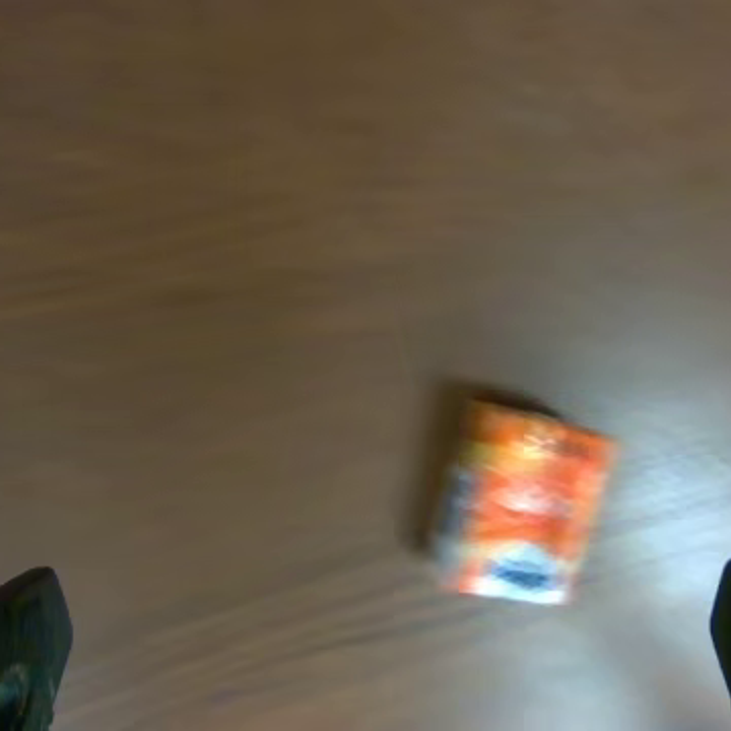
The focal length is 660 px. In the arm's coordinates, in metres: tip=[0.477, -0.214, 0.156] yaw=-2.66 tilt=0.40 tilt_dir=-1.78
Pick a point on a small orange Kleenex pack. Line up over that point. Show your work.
Small orange Kleenex pack: at (530, 468)
Where the gripper would land: (279, 390)
Offset right in the image ≈ 0.093 m
Offset up in the image ≈ -0.029 m
Image right, in the arm's axes = (cos(yaw), sin(yaw)) = (cos(-2.66), sin(-2.66)) = (-0.886, -0.463)
Image up, in the arm's axes = (-sin(yaw), cos(yaw)) = (0.463, -0.886)
Move = offset right × image right + offset up × image up = 0.093 × (-0.886, -0.463) + (-0.029) × (0.463, -0.886) = (-0.096, -0.017) m
Goal = tip + move = (0.477, -0.214) + (-0.096, -0.017) = (0.381, -0.231) m
Distance to move = √((-0.096)² + (-0.017)²) = 0.097 m
Lined up before moving (within 0.02 m)? 0.097 ≥ 0.02, so no
